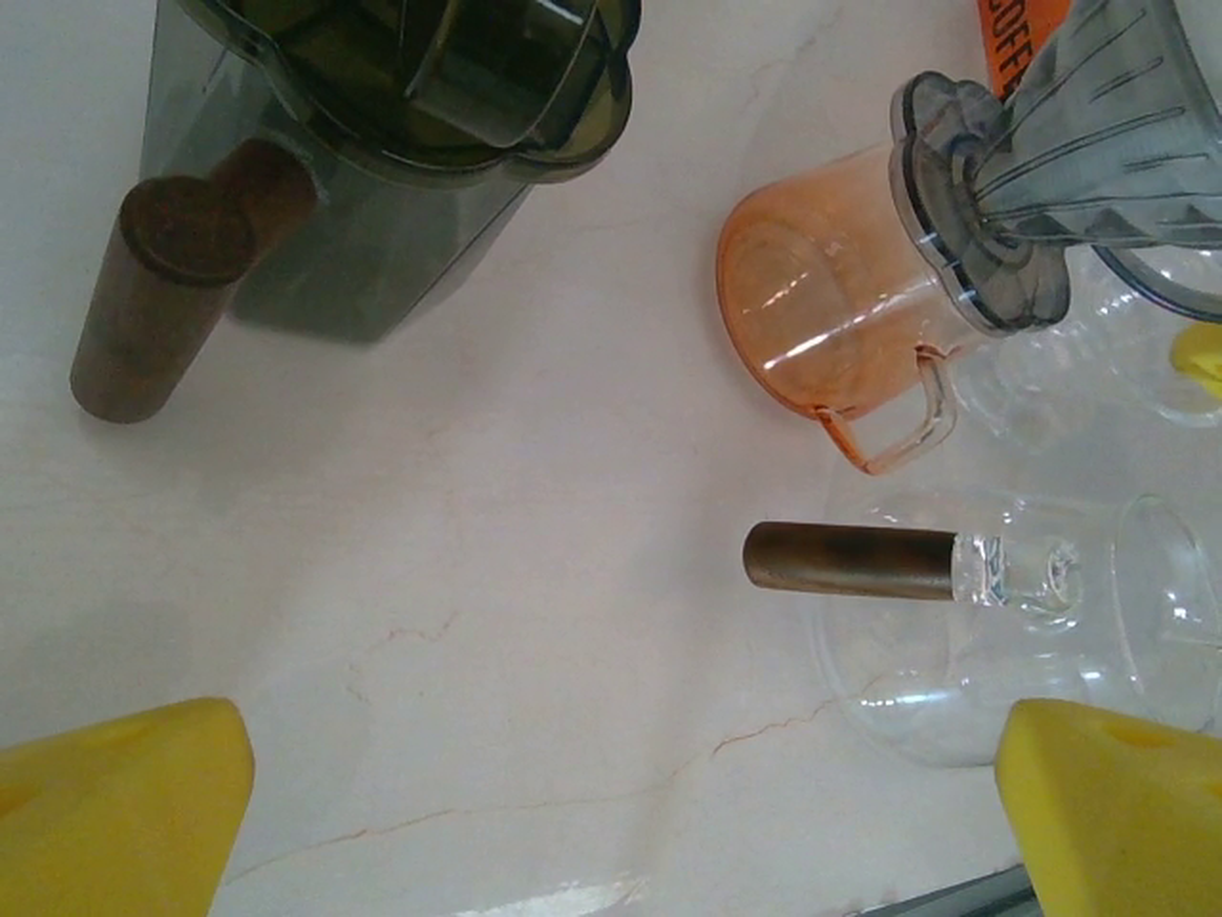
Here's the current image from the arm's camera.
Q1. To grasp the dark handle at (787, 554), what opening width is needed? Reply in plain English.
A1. 2.1 cm, roughly.

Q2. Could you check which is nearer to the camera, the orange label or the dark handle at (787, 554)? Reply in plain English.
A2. The nearer one is the dark handle.

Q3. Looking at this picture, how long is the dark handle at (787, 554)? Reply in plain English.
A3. Roughly 6.1 cm.

